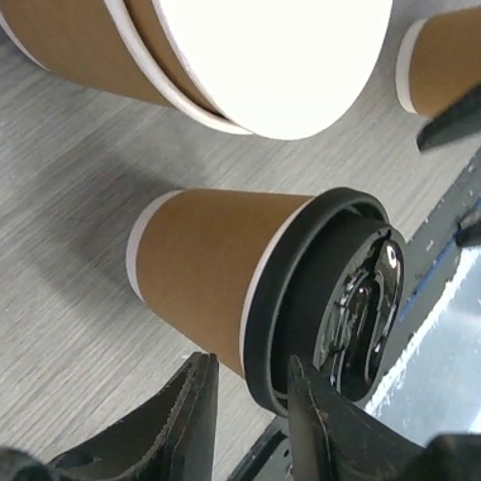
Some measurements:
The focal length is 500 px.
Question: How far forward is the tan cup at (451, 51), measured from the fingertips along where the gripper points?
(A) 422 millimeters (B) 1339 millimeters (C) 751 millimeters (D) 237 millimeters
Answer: D

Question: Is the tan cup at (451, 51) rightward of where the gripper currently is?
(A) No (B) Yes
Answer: B

